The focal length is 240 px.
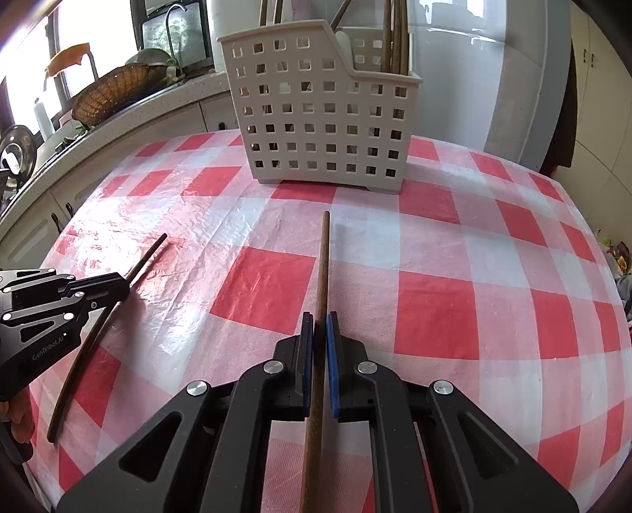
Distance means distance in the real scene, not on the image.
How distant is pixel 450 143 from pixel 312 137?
0.237 m

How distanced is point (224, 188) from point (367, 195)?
0.468 feet

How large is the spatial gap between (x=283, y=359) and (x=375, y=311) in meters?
0.072

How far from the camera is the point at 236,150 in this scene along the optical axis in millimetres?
289

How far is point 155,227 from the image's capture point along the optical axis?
202mm

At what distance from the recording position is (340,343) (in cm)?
9.5

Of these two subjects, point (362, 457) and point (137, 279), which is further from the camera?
point (137, 279)

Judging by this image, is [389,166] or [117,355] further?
[389,166]

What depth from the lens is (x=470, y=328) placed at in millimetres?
127

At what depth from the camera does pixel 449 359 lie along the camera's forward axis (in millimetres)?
117

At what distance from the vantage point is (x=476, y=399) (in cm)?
9.9

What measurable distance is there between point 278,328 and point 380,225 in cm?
10.9

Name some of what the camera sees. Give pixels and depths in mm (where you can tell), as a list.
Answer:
- white perforated utensil basket (316,130): 174 mm
- tap (168,30)
- lighter brown chopstick (324,257): 156 mm
- wicker basket (115,91)

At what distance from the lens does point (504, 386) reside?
100 mm

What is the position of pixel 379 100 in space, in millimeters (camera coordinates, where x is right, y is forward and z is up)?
(44, 143, 114)

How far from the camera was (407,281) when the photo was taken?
0.498 ft

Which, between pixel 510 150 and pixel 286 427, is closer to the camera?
pixel 286 427

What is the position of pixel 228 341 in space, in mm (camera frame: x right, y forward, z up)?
(-52, 132, -48)
